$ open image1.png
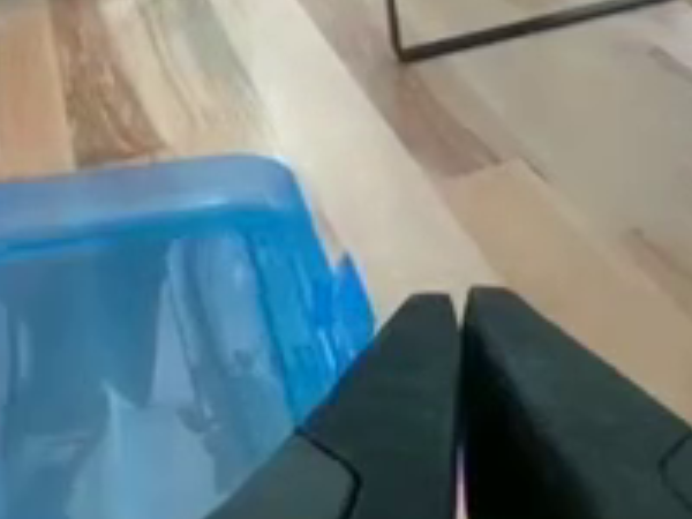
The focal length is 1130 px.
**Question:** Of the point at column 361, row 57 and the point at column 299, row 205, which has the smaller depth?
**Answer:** point at column 299, row 205

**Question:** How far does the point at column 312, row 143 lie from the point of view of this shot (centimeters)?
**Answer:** 47.9

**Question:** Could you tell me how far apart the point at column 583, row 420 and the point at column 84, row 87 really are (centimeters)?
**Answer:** 50.9

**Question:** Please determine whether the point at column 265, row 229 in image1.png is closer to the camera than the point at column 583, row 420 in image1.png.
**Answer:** No

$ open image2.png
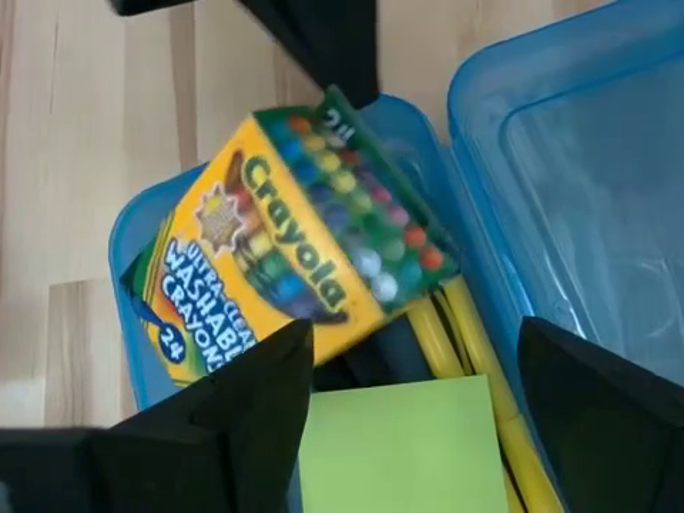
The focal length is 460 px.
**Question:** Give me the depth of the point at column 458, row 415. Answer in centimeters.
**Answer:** 16.0

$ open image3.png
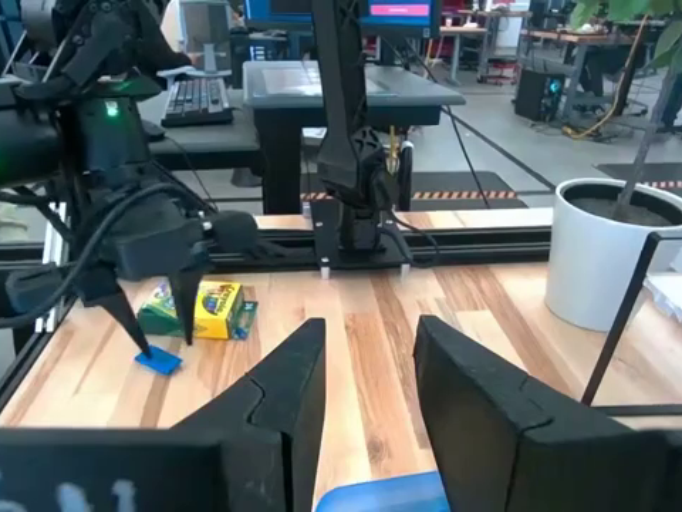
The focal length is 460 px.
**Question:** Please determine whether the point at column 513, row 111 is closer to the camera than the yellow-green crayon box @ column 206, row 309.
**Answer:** No

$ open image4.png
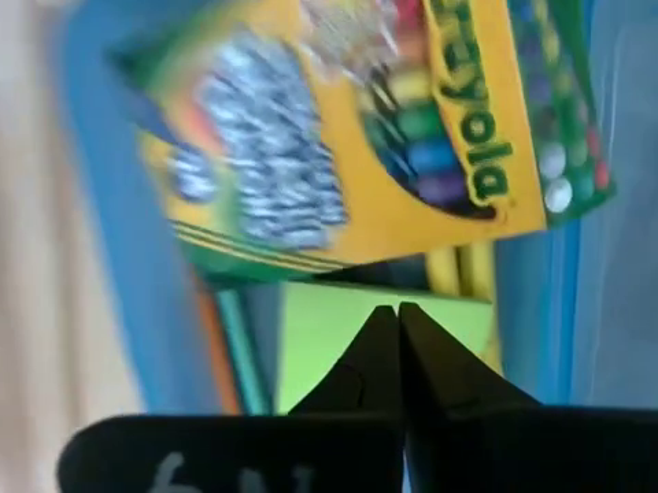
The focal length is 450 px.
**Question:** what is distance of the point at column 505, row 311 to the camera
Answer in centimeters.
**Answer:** 16.4

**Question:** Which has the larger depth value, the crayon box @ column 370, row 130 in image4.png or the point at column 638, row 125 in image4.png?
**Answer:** point at column 638, row 125 in image4.png

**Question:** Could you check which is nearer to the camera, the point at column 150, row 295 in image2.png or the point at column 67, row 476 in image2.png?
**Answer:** point at column 67, row 476 in image2.png

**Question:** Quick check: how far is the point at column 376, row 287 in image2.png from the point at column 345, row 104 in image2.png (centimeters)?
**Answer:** 6.1

